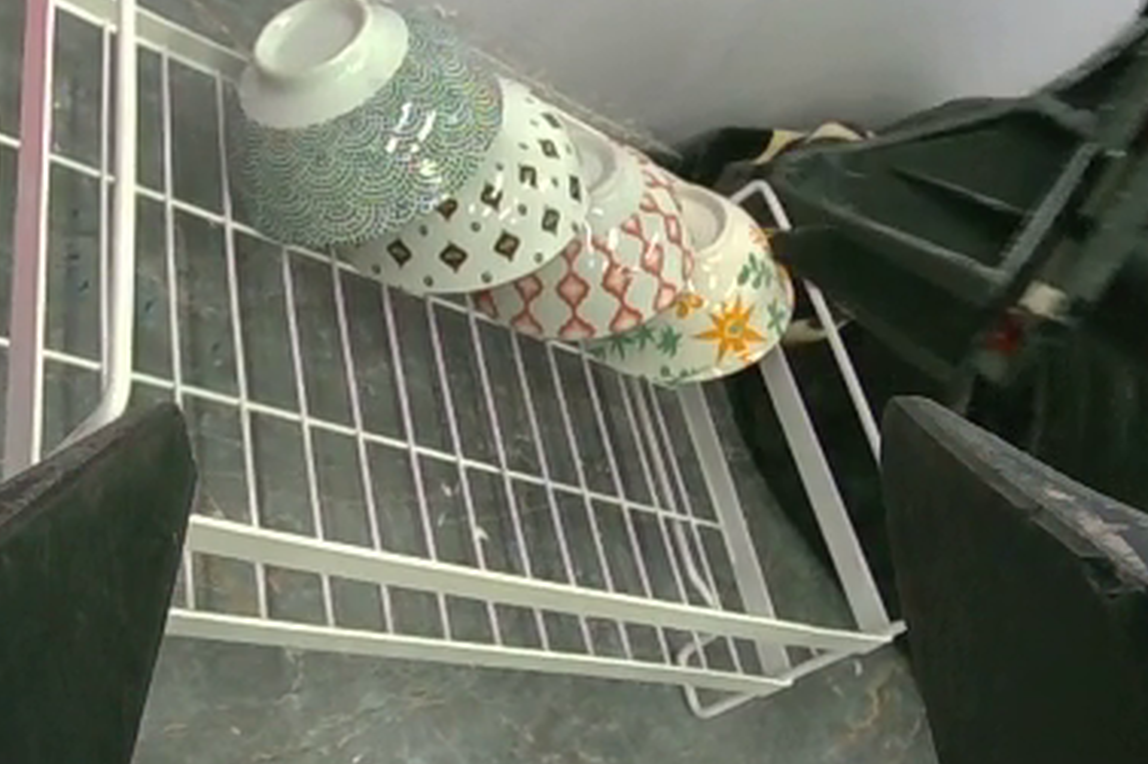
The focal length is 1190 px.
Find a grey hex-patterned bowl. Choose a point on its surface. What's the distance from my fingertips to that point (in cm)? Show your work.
Where the fingertips would meet: pixel (527, 429), depth ≈ 14.9 cm
Grey hex-patterned bowl: pixel (369, 111), depth ≈ 43.6 cm
Ahead = object depth - fingertip depth = 43.6 - 14.9 = 28.7 cm
Right of the fingertips ≈ -6.2 cm
Down from the fingertips ≈ -7.9 cm
Distance = √(ahead² + right² + down²) = √(28.7² + (-6.2)² + (-7.9)²) = 30.4 cm
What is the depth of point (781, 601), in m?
0.701
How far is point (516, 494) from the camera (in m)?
0.573
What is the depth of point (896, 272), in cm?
39.8
